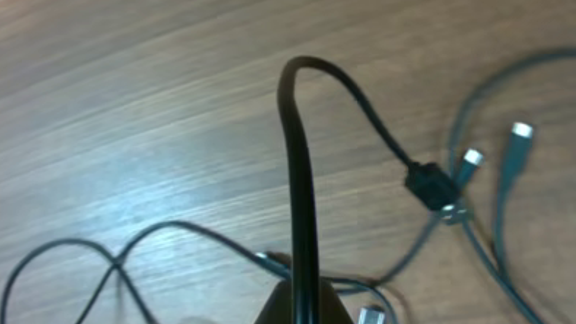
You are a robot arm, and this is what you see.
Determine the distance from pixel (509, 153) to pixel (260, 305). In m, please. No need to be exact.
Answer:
approximately 0.19 m
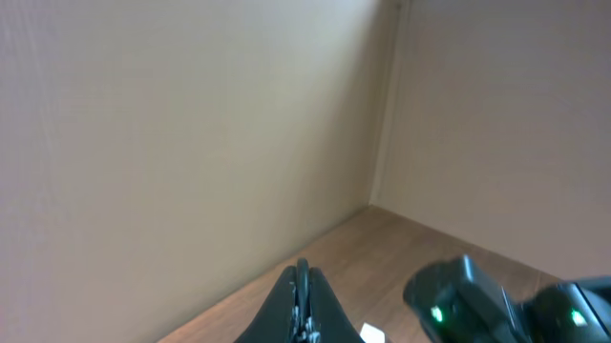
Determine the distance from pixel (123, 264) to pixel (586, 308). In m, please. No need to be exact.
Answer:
approximately 0.56 m
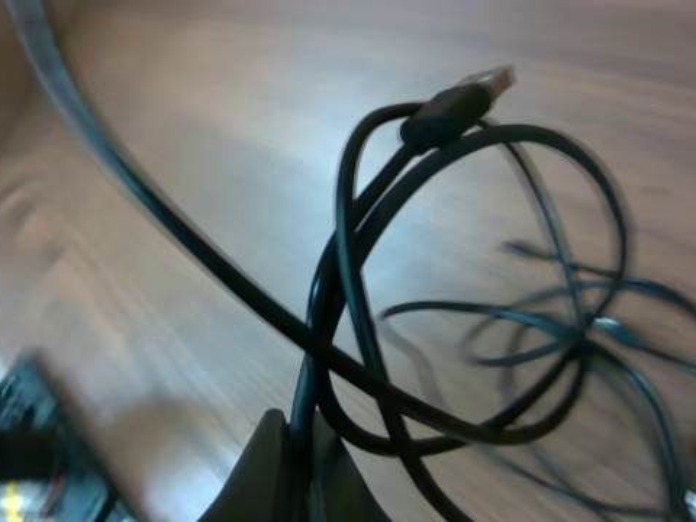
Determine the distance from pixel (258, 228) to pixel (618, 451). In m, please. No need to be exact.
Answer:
approximately 0.32 m
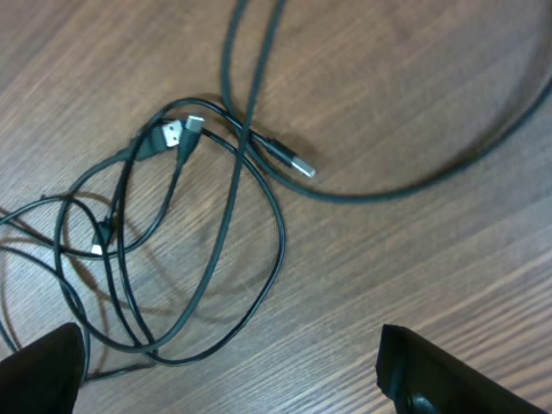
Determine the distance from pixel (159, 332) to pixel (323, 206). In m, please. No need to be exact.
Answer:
approximately 0.13 m
